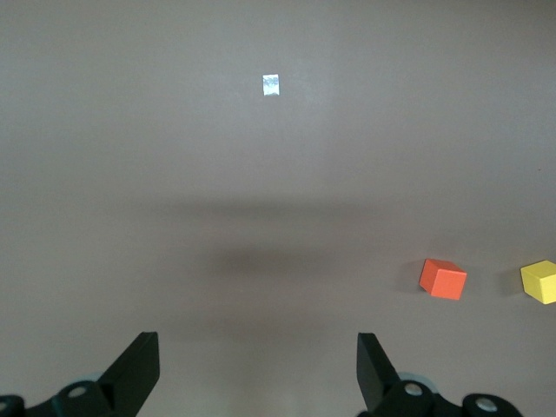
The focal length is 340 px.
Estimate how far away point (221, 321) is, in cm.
59.6
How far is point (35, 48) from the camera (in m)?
0.496
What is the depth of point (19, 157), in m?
0.528
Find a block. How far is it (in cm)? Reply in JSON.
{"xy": [443, 278], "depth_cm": 54.2}
